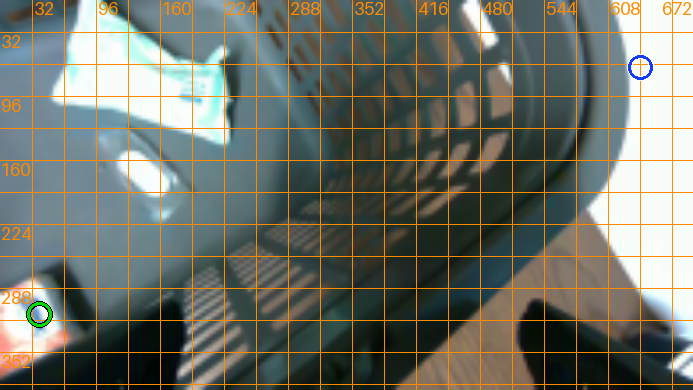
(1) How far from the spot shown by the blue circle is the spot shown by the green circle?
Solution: Approx. 59.8 cm.
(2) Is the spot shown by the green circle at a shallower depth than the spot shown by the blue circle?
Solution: Yes.
